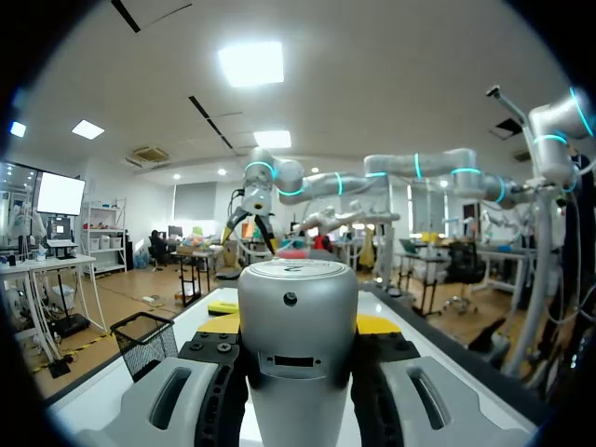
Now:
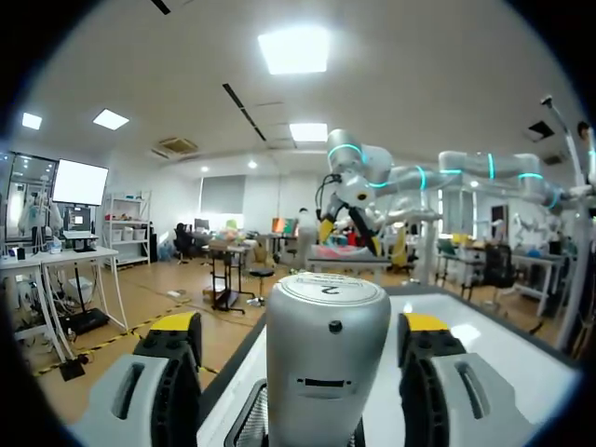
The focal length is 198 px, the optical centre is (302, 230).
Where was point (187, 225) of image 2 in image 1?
[161, 233]
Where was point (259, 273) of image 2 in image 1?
[226, 277]
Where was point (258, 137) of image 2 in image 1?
[225, 145]
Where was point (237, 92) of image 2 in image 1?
[202, 104]
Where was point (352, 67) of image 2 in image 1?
[309, 76]
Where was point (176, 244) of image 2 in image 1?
[151, 251]
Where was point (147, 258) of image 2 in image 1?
[124, 266]
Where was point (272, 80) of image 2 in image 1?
[234, 92]
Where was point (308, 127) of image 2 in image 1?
[272, 134]
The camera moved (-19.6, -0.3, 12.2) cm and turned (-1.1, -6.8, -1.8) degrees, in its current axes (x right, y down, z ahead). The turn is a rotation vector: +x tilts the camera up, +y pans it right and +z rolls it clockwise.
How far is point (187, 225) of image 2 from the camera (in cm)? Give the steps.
Match in image 1: (161, 233)
Lens distortion: too large to triangulate
Estimated depth ≈ 484.0 cm
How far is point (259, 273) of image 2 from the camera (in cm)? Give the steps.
Match in image 1: (226, 277)
Lens distortion: too large to triangulate
Estimated depth ≈ 242.3 cm
